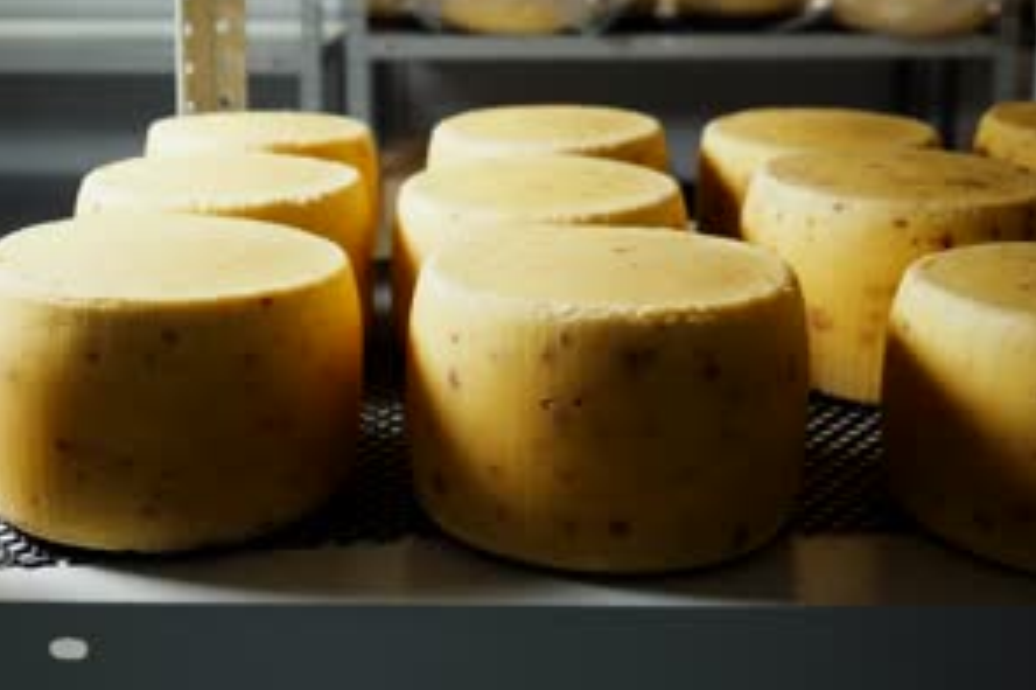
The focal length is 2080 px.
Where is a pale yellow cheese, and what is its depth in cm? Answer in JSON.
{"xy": [607, 397], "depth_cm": 121.3}
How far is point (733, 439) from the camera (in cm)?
122.6
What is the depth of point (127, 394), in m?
1.22
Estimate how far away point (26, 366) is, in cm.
123.0
